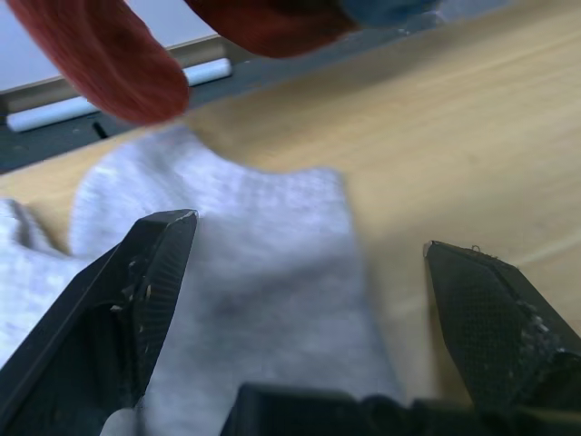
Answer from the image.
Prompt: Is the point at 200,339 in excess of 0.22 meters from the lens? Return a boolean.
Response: false

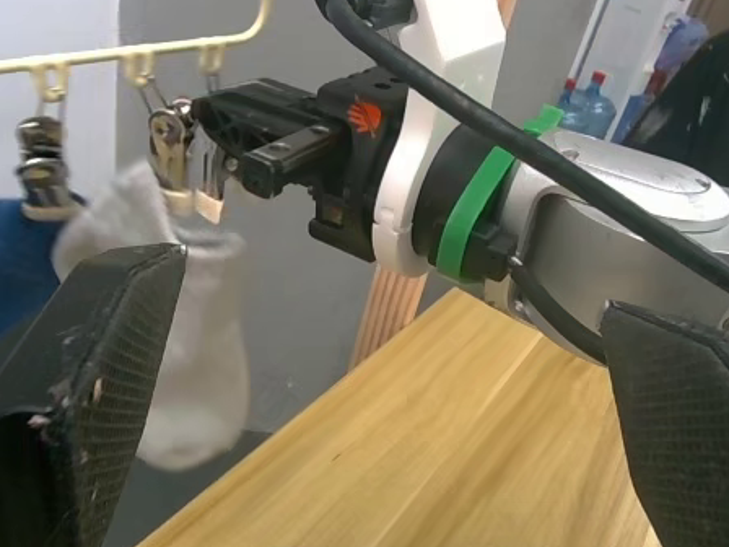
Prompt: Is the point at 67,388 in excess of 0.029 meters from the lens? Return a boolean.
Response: true

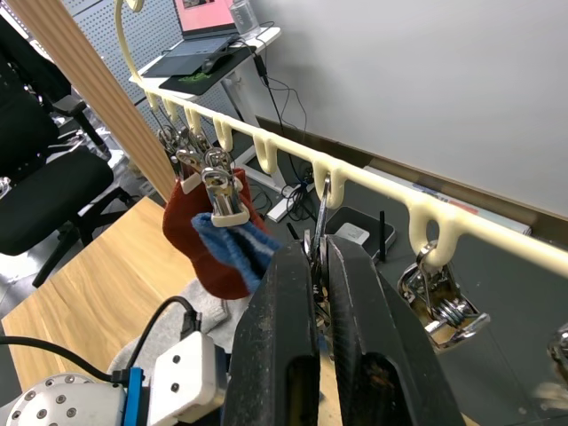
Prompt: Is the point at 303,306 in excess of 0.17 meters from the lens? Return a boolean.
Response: false

